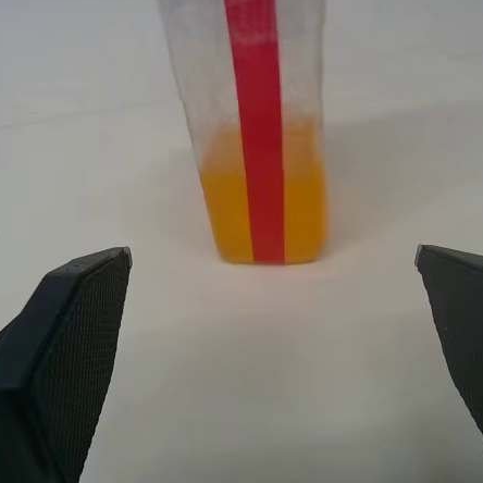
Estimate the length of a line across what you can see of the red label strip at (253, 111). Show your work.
True size ~ 1.3 cm
Edges: (239, 113), (281, 108)
Size in pixels = sqrt((281 - 239)**2 + (113 - 108)**2) = 42 px
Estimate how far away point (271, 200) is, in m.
0.149
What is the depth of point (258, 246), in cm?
16.1
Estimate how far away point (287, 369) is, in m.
0.128
